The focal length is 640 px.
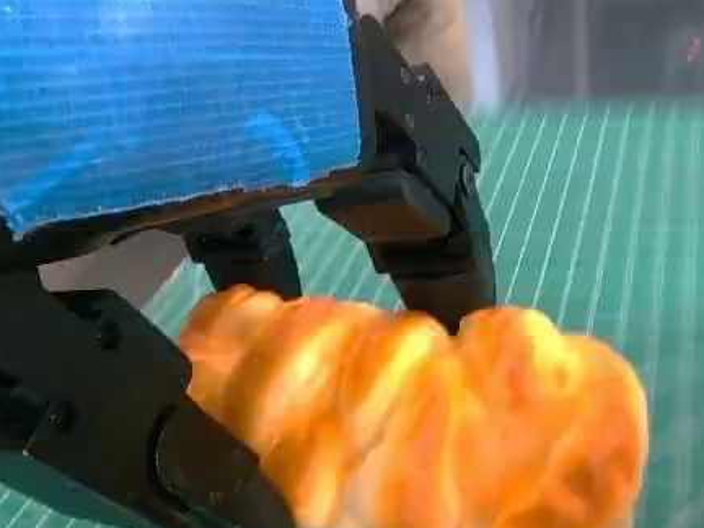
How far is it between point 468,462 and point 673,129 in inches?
9.15

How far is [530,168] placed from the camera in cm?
28.7

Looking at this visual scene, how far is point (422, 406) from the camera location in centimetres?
11.9

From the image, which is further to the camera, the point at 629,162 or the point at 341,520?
the point at 629,162

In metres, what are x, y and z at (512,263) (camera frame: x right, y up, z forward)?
(0.060, 0.000, 0.238)

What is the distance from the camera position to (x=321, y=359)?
125mm

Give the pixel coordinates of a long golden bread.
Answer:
(444,440)

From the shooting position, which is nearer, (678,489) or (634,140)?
(678,489)

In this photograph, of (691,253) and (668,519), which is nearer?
(668,519)

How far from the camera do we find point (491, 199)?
27.4 centimetres

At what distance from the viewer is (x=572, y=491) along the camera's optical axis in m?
0.11

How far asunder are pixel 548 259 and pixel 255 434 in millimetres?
151

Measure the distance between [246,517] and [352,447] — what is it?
25mm

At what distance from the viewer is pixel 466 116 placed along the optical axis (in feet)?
1.11

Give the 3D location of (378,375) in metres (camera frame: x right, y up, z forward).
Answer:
(0.005, -0.021, 0.121)

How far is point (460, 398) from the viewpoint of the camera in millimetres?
120

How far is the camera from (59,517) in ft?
0.63

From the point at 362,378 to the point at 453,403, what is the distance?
0.02m
